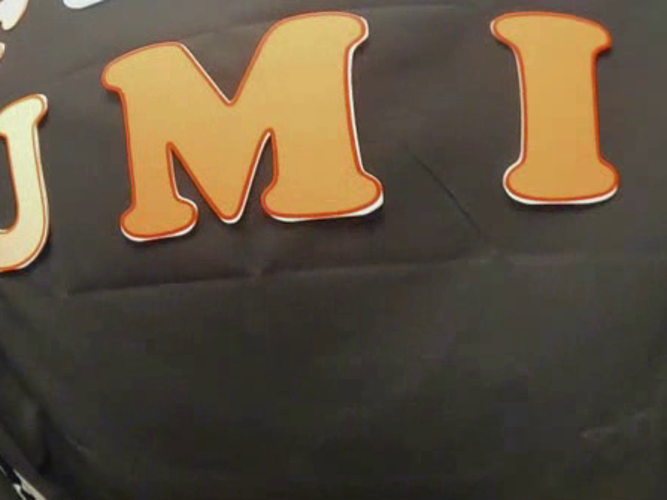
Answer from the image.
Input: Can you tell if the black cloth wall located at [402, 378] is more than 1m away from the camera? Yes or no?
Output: No.
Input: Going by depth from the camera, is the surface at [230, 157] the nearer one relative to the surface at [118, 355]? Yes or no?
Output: Yes.
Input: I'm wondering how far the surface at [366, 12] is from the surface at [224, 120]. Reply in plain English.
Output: I get 0.262m.
